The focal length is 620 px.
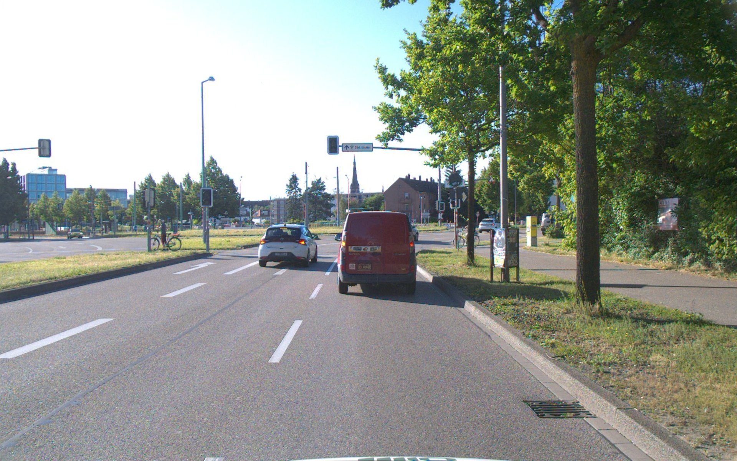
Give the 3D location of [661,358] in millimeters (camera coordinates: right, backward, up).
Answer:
(2960, -6385, -1291)

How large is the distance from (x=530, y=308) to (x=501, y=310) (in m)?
0.51

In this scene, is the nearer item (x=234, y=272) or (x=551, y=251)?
(x=234, y=272)

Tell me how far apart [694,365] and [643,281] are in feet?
25.7

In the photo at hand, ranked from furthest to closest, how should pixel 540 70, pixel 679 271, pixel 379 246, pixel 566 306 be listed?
pixel 679 271
pixel 379 246
pixel 540 70
pixel 566 306

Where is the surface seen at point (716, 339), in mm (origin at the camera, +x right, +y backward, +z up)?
(4167, -7561, -1307)

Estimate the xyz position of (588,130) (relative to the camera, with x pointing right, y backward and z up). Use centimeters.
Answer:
(393, -1140, 169)

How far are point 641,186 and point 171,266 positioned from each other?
15782 millimetres

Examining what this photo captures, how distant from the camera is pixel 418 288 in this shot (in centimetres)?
1387

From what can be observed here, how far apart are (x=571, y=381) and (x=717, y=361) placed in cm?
170

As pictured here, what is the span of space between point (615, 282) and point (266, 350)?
896 cm

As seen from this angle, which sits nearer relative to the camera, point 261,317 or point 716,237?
point 261,317

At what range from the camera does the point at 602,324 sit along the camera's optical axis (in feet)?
27.7

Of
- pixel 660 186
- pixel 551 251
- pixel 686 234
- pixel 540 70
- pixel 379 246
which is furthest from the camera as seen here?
pixel 551 251

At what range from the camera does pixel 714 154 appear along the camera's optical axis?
12.8 meters

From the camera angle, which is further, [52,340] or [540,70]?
[540,70]

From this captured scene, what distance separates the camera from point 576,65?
946cm

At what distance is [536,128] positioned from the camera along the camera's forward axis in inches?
733

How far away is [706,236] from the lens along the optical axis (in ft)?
48.8

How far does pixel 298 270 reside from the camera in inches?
797

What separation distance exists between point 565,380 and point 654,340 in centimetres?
203

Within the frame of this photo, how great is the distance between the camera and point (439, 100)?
1904 cm

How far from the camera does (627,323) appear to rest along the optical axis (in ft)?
27.5
